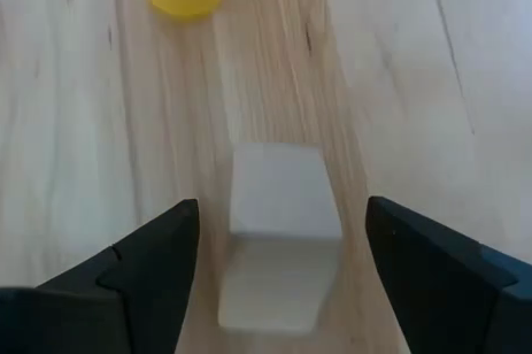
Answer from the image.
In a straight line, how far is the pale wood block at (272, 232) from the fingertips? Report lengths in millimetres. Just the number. 8
